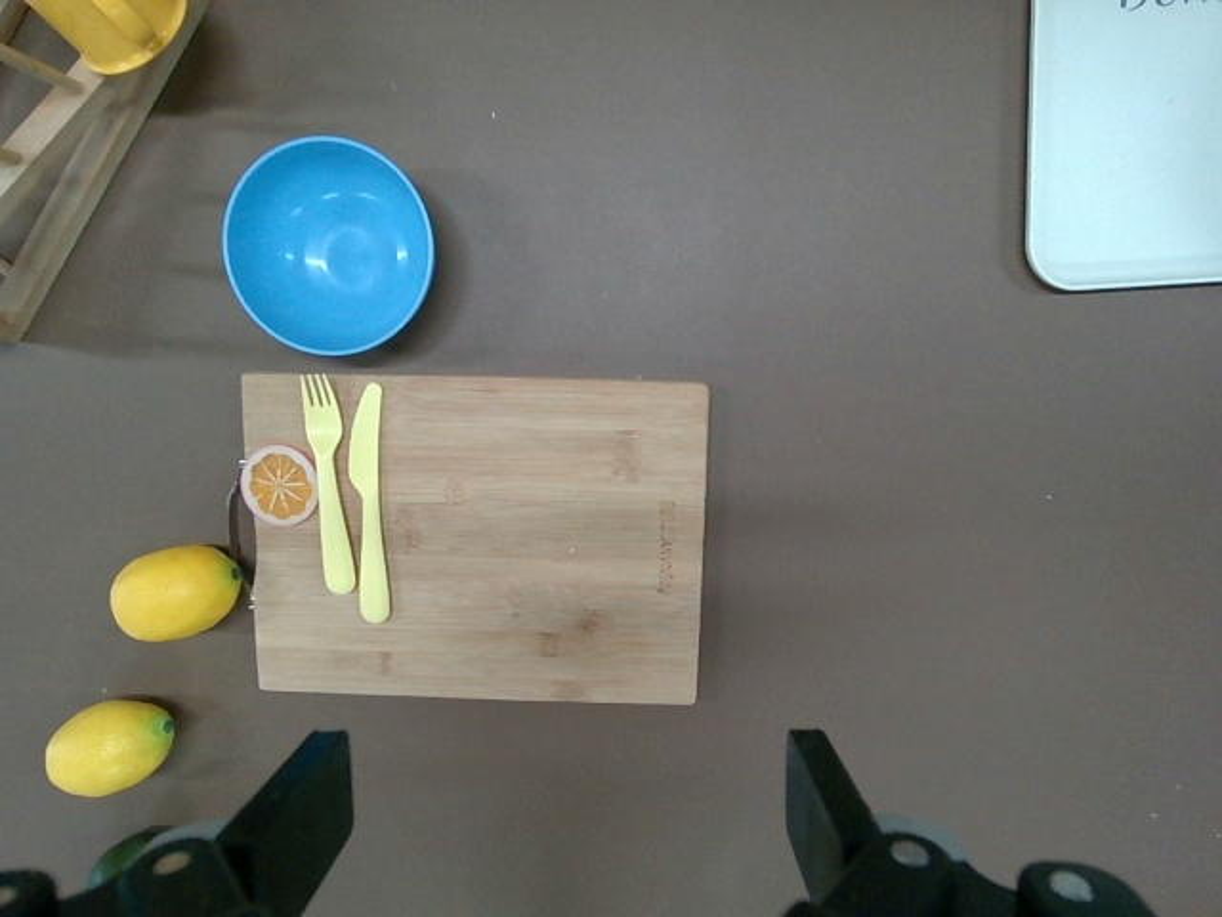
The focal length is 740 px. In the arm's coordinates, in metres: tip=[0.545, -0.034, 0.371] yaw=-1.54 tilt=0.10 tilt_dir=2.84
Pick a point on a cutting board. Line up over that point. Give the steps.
Cutting board: at (506, 537)
Spot straight below the gripper: (618, 462)
Error right in the picture ≈ -0.081 m
Error up in the picture ≈ -0.053 m
Picture right, in the arm's axes = (cos(yaw), sin(yaw)) = (cos(-1.54), sin(-1.54)) = (0.031, -1.000)
Picture up, in the arm's axes = (-sin(yaw), cos(yaw)) = (1.000, 0.031)
Move = error right × picture right + error up × picture up = -0.081 × (0.031, -1.000) + (-0.053) × (1.000, 0.031) = (-0.056, 0.079) m
Target = tip + move = (0.545, -0.034) + (-0.056, 0.079) = (0.489, 0.045) m
Distance to move = √((-0.056)² + 0.079²) = 0.097 m
Lined up before moving (within 0.02 m)? 0.097 ≥ 0.02, so no
